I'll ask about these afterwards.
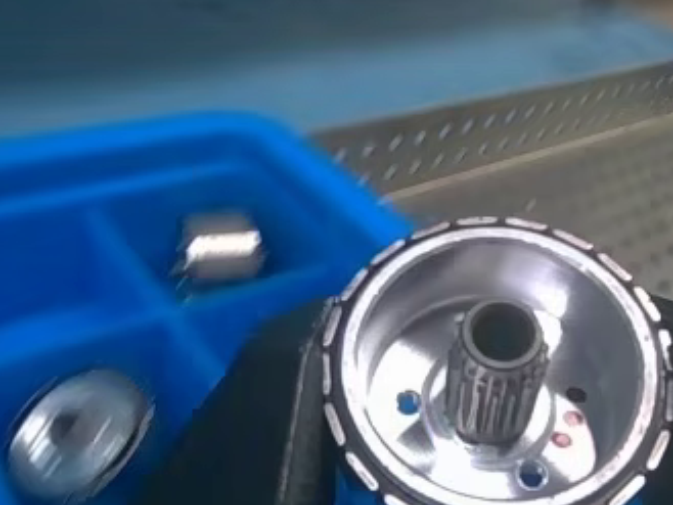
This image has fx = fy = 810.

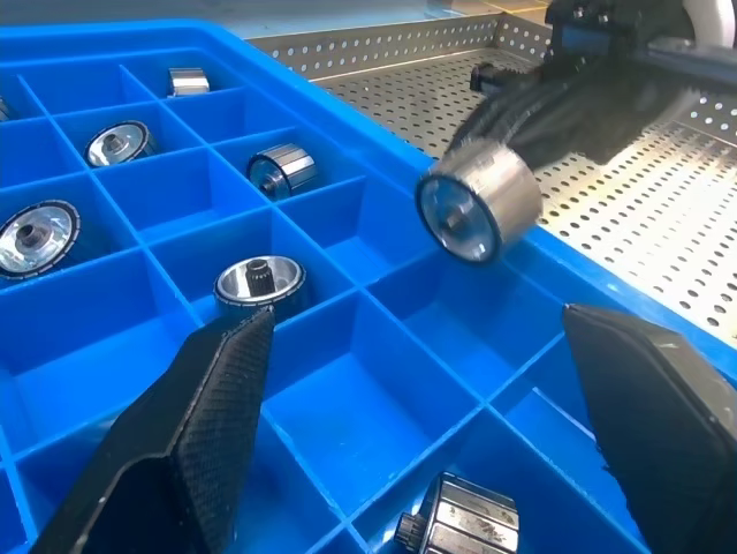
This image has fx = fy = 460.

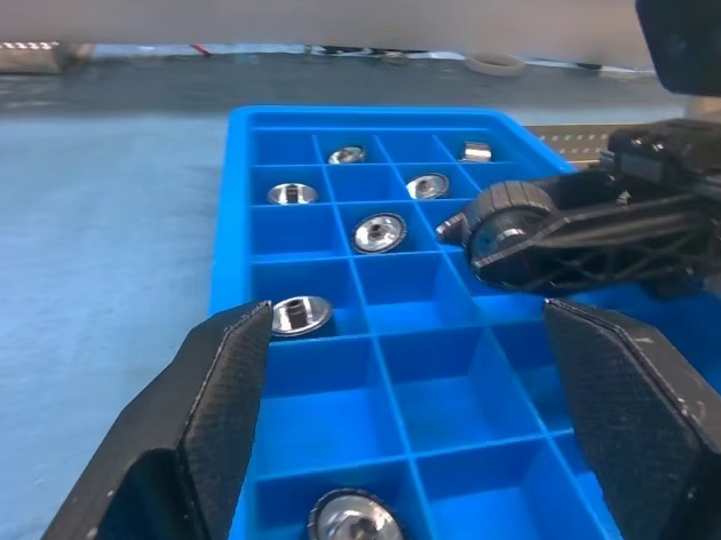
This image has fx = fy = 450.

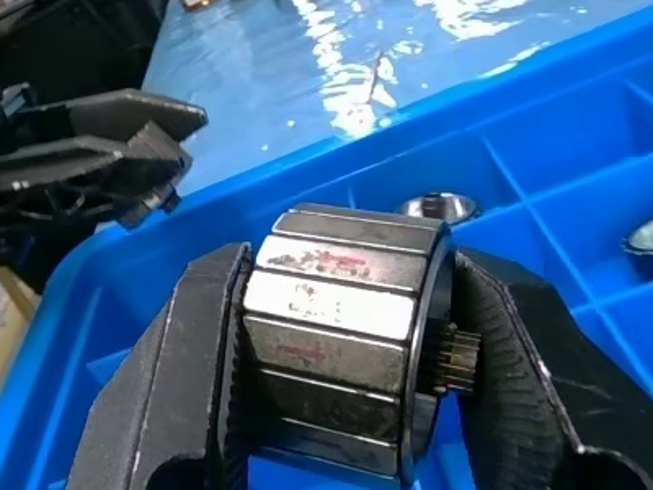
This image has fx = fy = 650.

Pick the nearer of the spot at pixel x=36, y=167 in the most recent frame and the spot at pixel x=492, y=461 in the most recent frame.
The spot at pixel x=492, y=461 in the most recent frame

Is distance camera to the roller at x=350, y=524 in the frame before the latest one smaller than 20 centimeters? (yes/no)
Yes

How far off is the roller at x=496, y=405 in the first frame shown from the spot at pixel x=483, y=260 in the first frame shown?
~1.9 centimeters

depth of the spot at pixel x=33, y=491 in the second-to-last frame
~16.5 centimeters

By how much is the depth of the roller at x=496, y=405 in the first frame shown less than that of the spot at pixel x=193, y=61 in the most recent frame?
57.1 centimeters

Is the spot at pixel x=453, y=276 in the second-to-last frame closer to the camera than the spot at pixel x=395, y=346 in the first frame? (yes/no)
No

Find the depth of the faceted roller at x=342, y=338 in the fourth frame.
~7.9 centimeters

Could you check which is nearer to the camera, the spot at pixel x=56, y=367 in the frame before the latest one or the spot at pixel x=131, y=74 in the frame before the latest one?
The spot at pixel x=56, y=367 in the frame before the latest one

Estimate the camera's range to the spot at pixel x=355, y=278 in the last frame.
~8.3 centimeters

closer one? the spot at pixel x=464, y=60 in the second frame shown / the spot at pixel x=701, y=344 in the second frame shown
The spot at pixel x=701, y=344 in the second frame shown

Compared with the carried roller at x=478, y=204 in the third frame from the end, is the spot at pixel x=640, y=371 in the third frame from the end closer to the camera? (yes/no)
Yes

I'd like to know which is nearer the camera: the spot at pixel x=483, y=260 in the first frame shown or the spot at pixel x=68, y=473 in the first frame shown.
The spot at pixel x=483, y=260 in the first frame shown

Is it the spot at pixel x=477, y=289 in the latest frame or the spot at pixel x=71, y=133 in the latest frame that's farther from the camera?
The spot at pixel x=71, y=133 in the latest frame

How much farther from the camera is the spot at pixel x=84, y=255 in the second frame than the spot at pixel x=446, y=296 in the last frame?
7.7 centimeters

